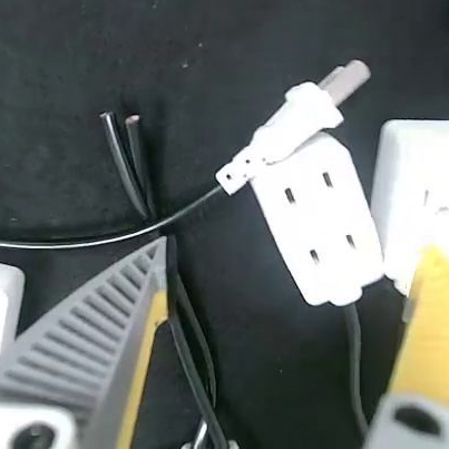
Prompt: To pick up the white outlet at (x=311, y=195), how wide is it across?
Response: 0.029 m

Prompt: Say how far the white outlet at (x=311, y=195) is from the plug at (x=437, y=165).
a: 0.019 m
b: 0.038 m
Response: b: 0.038 m

Prompt: Need depth of the plug at (x=437, y=165) from the camera.
a: 0.104 m
b: 0.148 m
Response: b: 0.148 m

